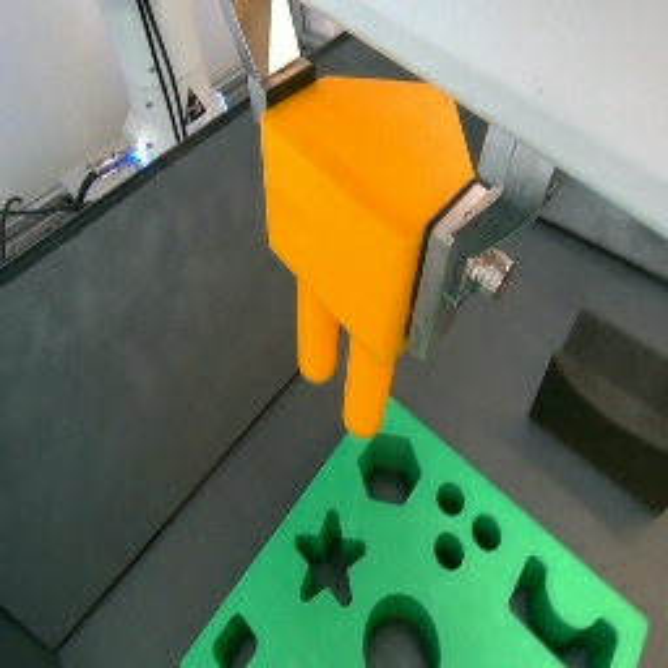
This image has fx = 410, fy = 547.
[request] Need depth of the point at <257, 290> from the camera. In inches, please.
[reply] The depth is 17.3 inches.
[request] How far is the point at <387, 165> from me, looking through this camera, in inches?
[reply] About 5.1 inches from the camera.
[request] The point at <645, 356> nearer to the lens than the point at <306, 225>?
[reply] nope
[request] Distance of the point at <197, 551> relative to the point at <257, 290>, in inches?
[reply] Somewhere around 7.9 inches.
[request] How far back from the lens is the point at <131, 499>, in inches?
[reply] 14.7 inches or so.
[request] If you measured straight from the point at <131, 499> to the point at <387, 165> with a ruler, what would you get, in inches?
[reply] Somewhere around 13.7 inches.
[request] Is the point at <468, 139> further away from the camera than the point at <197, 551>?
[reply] yep
